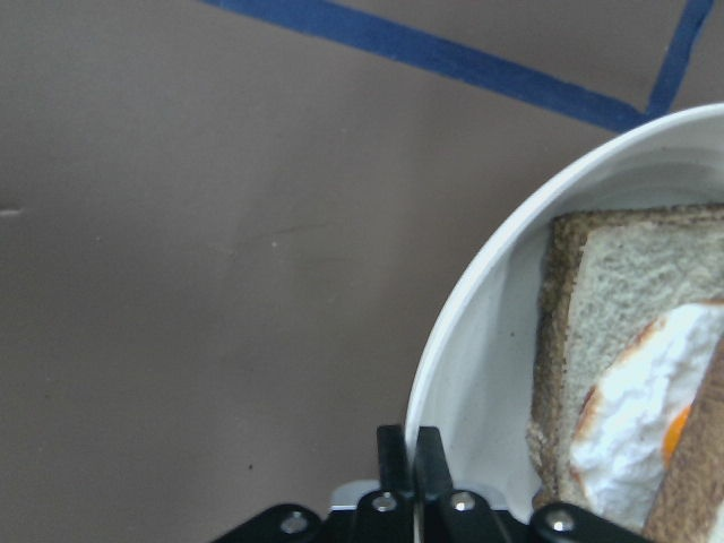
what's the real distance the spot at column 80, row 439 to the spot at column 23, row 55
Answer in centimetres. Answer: 12.6 centimetres
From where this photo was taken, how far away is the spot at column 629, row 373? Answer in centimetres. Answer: 17.7 centimetres
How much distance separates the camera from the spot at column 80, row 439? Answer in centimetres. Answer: 18.4 centimetres
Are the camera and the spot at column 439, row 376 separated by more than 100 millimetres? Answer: yep
